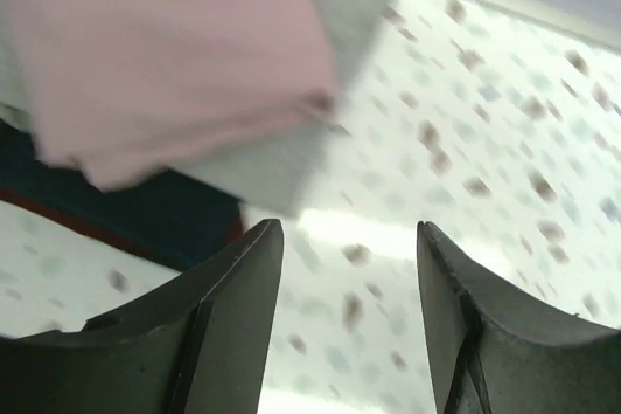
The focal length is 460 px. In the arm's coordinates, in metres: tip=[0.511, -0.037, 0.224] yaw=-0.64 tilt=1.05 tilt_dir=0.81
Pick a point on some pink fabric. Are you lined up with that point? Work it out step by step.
Pink fabric: at (169, 39)
Going straight down, the gripper lands at: (301, 237)
Error right in the image ~ -0.088 m
Error up in the image ~ 0.115 m
Image right, in the arm's axes = (cos(yaw), sin(yaw)) = (cos(-0.64), sin(-0.64)) = (0.802, -0.597)
Image up, in the arm's axes = (-sin(yaw), cos(yaw)) = (0.597, 0.802)
Move = error right * image right + error up * image up = -0.088 * (0.802, -0.597) + 0.115 * (0.597, 0.802) = (-0.002, 0.145) m
Goal = tip + move = (0.511, -0.037) + (-0.002, 0.145) = (0.509, 0.108) m
Distance to move = sqrt((-0.002)**2 + 0.145**2) = 0.145 m
Lined up (within 0.02 m)? 0.145 >= 0.02, so no
